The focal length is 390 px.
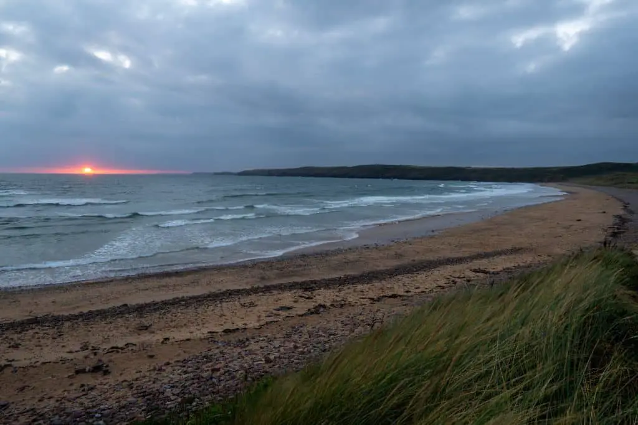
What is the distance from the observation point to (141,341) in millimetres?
6414

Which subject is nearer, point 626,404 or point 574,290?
point 626,404

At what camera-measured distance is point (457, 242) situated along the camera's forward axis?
639 inches

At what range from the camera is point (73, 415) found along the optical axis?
13.5ft

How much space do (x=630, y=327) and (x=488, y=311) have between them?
1198 millimetres

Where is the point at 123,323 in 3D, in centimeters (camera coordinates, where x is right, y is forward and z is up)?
(-374, 743, -214)

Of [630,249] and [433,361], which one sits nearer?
[433,361]

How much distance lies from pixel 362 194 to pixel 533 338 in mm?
57923

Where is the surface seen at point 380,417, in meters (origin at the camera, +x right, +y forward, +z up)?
(0.40, 2.50, -1.32)

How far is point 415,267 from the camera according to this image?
38.1ft

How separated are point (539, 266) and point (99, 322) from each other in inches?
422

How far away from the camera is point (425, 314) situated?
4.61 m

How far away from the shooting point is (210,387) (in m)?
4.44

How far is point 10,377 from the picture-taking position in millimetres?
5312

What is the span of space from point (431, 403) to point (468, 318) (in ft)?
4.62

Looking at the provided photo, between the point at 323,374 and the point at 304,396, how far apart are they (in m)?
0.42

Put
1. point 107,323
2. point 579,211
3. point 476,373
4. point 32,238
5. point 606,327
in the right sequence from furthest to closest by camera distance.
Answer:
point 579,211 → point 32,238 → point 107,323 → point 606,327 → point 476,373

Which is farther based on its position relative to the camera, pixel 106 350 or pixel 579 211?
pixel 579 211

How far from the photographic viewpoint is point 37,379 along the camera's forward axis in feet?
17.1

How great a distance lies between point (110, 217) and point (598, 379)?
2981 centimetres

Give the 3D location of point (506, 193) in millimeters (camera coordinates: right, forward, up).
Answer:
(27478, 56719, 2734)

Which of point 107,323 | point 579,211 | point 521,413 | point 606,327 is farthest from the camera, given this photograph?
point 579,211

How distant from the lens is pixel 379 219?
26.6 m
